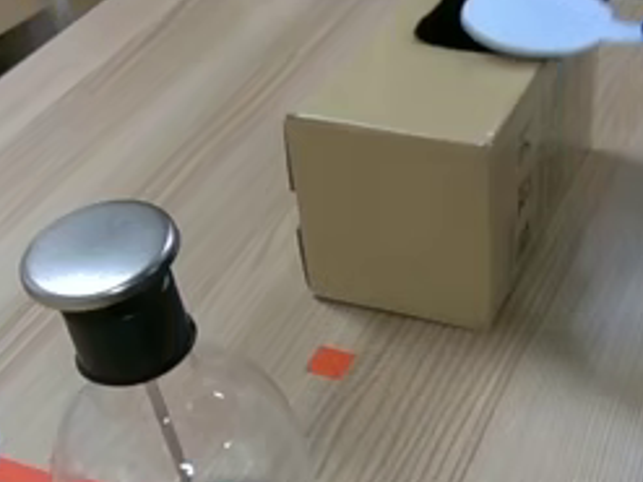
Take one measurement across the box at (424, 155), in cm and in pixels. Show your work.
True span ≈ 13.5 cm
Opposite edges: (343, 300), (483, 53)
Span in pixels = √((483 - 343)² + (300 - 53)²) = 284 px
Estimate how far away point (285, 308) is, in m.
0.526
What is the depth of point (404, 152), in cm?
44.4
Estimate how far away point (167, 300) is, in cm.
31.8
